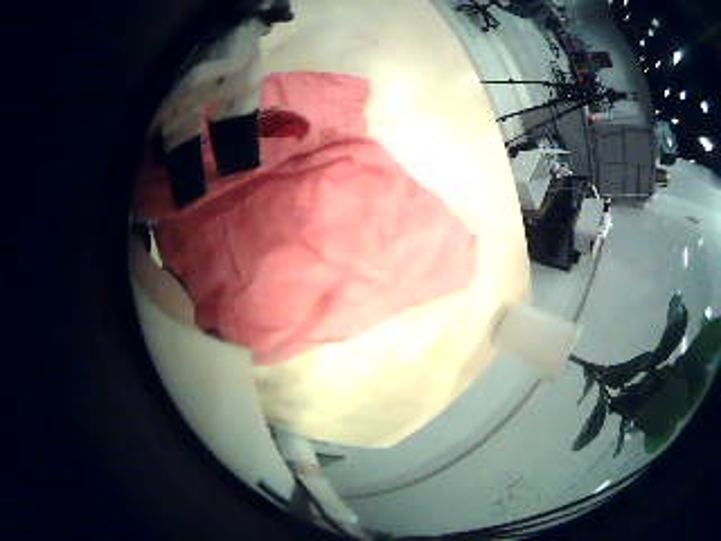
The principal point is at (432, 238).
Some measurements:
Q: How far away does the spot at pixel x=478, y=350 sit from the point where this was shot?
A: Roughly 41.3 centimeters.
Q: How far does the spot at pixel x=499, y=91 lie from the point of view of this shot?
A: Estimated at 128.9 centimeters.
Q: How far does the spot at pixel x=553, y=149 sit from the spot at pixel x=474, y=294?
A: Just about 174.6 centimeters.
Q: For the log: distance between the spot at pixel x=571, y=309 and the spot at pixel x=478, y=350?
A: The distance is about 90.6 centimeters.
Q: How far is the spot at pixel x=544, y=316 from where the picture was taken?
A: I'd say 38.2 centimeters.
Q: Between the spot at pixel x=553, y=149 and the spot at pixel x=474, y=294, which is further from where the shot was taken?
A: Probably the spot at pixel x=553, y=149.
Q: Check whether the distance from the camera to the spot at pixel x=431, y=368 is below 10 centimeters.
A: No
